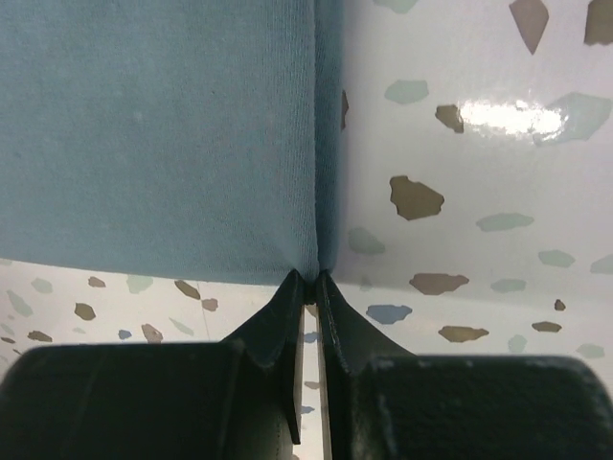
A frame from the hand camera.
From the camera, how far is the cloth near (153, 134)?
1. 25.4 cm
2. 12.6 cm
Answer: 2. 12.6 cm
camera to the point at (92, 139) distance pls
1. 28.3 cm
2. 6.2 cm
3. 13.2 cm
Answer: 3. 13.2 cm
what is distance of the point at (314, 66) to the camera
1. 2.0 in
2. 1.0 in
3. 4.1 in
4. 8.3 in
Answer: 3. 4.1 in
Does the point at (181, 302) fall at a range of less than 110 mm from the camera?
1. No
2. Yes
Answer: 1. No
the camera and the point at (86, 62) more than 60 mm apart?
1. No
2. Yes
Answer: 2. Yes
